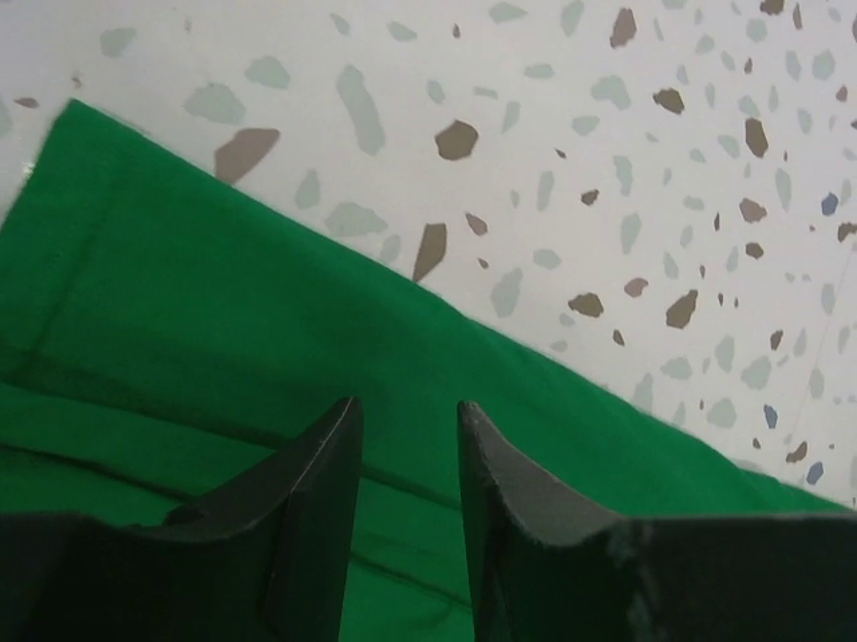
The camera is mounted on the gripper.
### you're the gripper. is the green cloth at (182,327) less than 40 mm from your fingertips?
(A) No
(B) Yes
A

